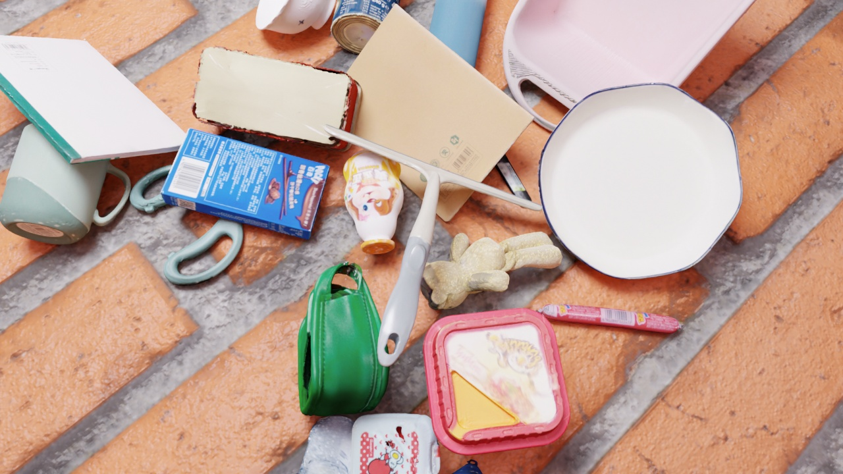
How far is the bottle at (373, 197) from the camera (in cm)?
64.4
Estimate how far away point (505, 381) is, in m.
0.491
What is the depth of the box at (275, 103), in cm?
66.1
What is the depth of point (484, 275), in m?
0.596
